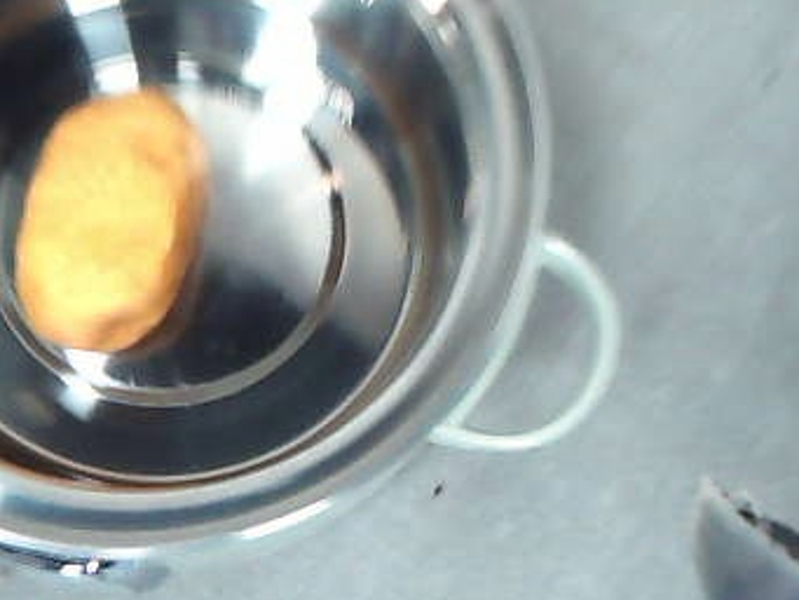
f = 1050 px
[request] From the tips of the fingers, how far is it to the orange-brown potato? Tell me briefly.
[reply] 0.215 meters.
